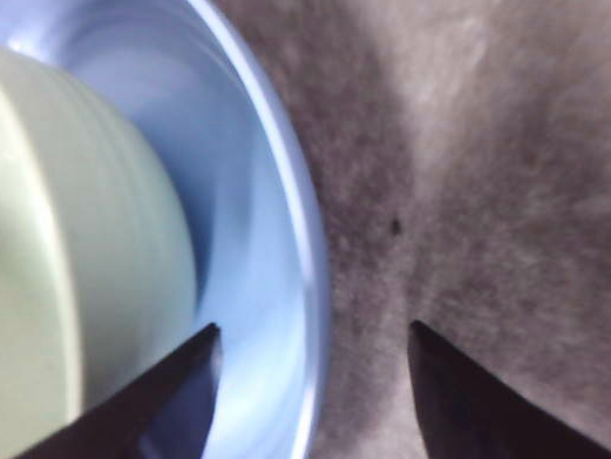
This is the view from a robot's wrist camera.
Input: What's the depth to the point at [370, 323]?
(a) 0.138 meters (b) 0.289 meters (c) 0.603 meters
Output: a
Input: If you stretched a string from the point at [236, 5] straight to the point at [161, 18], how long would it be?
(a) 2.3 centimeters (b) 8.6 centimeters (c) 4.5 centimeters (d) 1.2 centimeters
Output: a
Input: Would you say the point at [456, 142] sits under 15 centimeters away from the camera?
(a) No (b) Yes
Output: b
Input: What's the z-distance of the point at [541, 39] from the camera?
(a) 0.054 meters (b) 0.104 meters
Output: b
